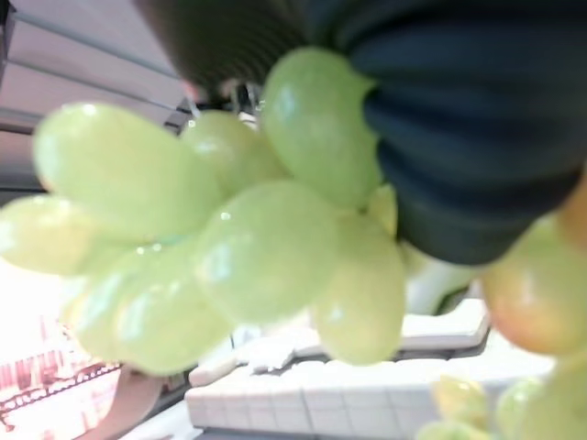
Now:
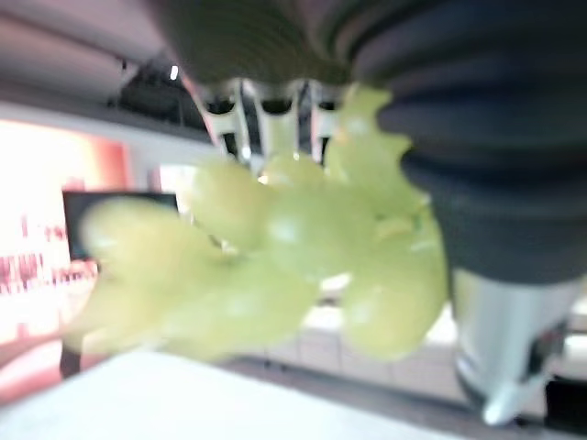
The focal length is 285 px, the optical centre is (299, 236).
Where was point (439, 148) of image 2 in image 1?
on the gripper
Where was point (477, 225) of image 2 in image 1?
on the gripper
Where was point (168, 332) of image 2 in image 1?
moved
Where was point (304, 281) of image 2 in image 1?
moved
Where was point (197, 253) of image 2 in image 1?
moved
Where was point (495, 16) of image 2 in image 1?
on the gripper
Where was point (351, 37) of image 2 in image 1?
on the gripper
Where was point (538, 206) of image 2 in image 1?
on the gripper
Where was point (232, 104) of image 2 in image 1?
on the gripper
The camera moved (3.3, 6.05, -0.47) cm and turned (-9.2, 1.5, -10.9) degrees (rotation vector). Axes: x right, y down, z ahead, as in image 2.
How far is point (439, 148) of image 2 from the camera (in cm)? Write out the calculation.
In image 1: it moves with the camera, so can't triangulate
Estimated depth: about 4.5 cm
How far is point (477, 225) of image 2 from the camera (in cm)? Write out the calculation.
In image 1: it moves with the camera, so can't triangulate
Estimated depth: about 4.2 cm
